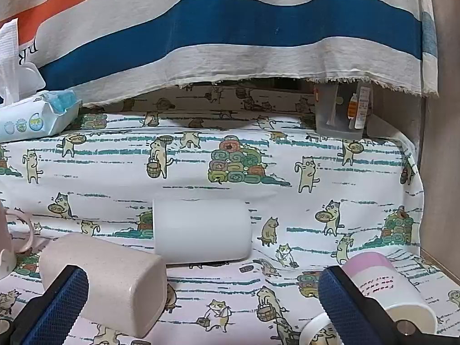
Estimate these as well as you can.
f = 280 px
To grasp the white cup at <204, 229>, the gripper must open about 7 cm.
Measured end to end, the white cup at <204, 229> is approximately 11 cm.
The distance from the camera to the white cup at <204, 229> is 30 cm.
